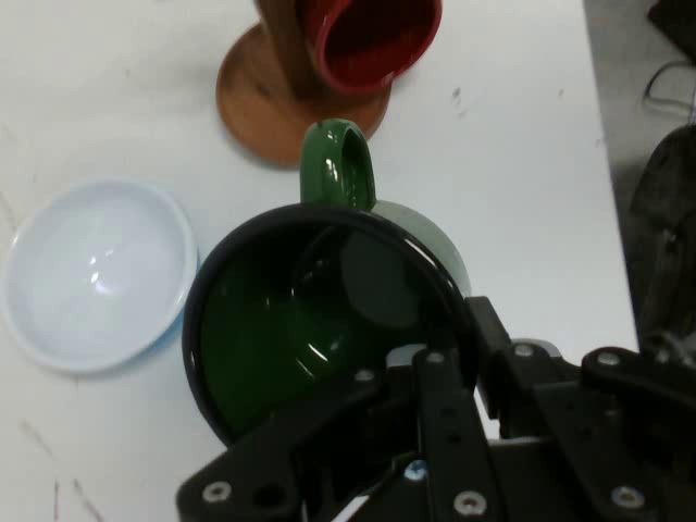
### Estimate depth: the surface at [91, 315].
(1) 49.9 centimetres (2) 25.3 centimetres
1

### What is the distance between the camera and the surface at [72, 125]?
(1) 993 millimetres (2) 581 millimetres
2

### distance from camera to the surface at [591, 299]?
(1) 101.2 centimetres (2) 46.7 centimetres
2

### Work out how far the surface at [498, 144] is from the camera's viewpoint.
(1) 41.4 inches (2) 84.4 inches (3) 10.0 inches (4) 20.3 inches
4

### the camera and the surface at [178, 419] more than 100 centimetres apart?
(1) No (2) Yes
1

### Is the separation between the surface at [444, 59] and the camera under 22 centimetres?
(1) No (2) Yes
1

